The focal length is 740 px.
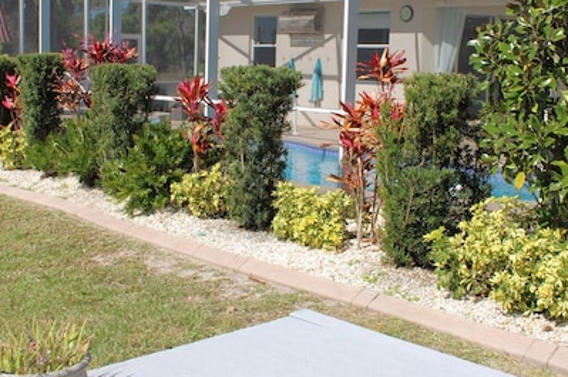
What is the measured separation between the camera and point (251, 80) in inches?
281

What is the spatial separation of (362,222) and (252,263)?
3.56ft

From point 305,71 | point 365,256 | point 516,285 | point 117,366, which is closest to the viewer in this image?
point 117,366

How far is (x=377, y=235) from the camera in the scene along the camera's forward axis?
673 cm

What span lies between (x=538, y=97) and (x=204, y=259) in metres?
3.27

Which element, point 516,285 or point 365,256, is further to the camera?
point 365,256

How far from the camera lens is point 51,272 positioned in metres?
6.38

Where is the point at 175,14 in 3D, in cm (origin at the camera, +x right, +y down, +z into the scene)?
(-254, -407, 1713)

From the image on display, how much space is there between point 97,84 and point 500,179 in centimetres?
578

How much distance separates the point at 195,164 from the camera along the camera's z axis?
8.32 metres

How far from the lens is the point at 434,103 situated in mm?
5892

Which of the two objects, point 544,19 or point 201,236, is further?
point 201,236

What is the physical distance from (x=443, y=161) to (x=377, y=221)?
1400 mm

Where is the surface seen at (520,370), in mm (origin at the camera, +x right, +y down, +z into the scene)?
(1386, 1067, 4499)

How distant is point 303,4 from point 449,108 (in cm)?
1269

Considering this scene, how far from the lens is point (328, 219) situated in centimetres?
684

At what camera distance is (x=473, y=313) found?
17.4 feet

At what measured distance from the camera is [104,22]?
56.6 ft

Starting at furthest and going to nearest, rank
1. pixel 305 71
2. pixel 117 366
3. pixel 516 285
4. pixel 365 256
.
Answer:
pixel 305 71
pixel 365 256
pixel 516 285
pixel 117 366

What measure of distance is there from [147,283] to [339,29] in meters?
12.5

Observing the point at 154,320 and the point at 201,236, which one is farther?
the point at 201,236

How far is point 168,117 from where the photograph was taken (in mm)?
9579

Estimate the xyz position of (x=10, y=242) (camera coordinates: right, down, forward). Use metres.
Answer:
(-2.72, 0.54, 7.33)
